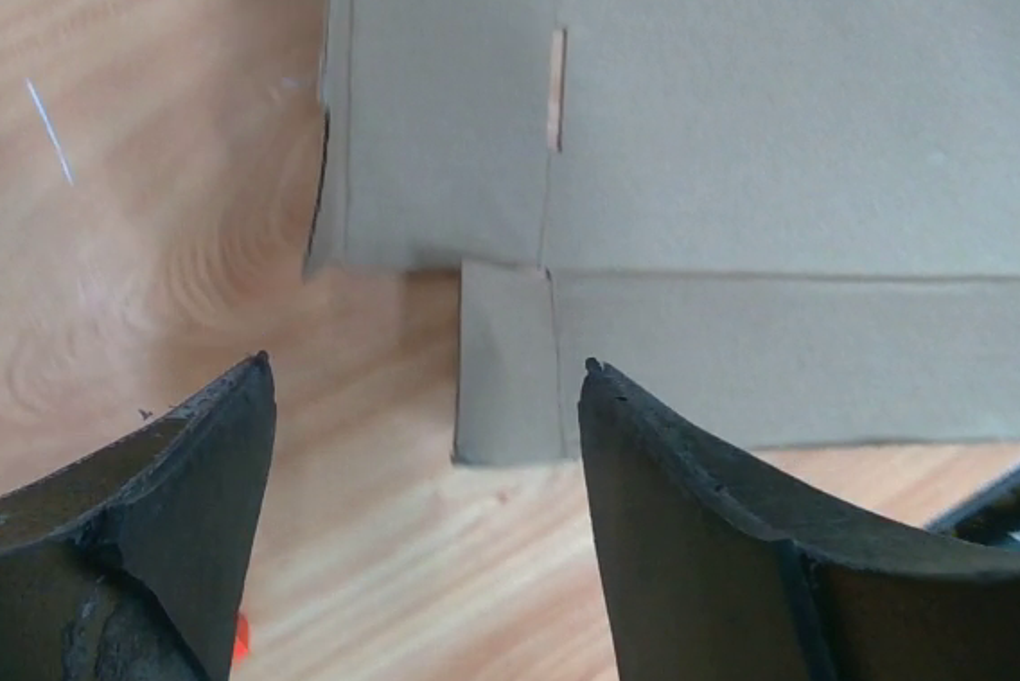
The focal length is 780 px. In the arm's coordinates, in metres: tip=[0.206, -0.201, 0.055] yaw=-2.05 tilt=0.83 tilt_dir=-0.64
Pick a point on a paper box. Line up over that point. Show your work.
Paper box: pixel (808, 207)
Spot straight below the gripper: (393, 341)
Error right in the picture ≈ 0.117 m
Error up in the picture ≈ 0.036 m
Picture right, in the arm's axes = (cos(yaw), sin(yaw)) = (cos(-2.05), sin(-2.05)) = (-0.461, -0.887)
Picture up, in the arm's axes = (-sin(yaw), cos(yaw)) = (0.887, -0.461)
Move = error right · picture right + error up · picture up = 0.117 · (-0.461, -0.887) + 0.036 · (0.887, -0.461) = (-0.022, -0.120) m
Target = tip + move = (0.206, -0.201) + (-0.022, -0.120) = (0.184, -0.321) m
Length of the move = √((-0.022)² + (-0.120)²) = 0.122 m
Lined up before moving (within 0.02 m)? 0.122 ≥ 0.02, so no
